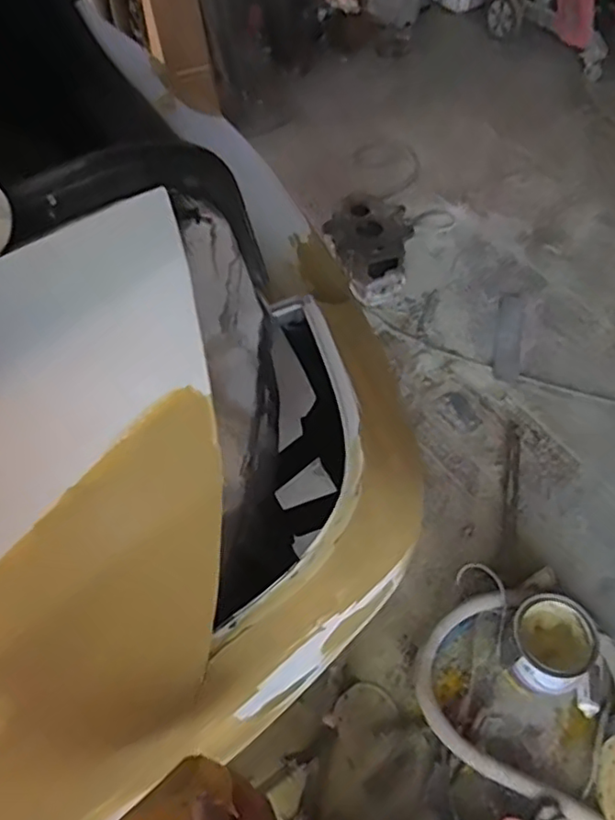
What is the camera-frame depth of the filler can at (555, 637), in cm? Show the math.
Edges: (555, 593), (555, 694)
Actual size across the line of sight ≈ 19.2 cm
Size in the image = 694 - 593 = 101 px
Focal length ≈ 630 px
Depth = focal length * actual size / size in the image = 630 * 19.2 / 101 = 119.8 cm
